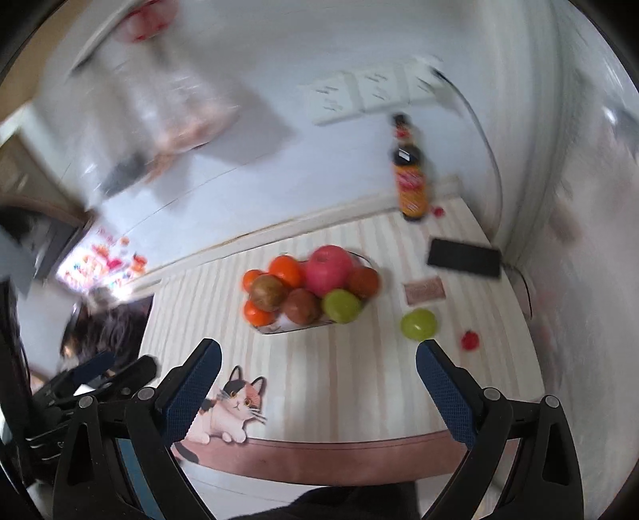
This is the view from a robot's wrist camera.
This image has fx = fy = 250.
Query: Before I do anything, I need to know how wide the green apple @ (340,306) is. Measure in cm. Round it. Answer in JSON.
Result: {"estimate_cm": 6}
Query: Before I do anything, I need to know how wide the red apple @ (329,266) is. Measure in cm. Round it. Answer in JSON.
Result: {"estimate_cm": 8}
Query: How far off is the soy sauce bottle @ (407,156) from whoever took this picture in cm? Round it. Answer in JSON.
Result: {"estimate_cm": 40}
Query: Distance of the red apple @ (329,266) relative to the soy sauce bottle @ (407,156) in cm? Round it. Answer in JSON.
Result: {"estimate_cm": 25}
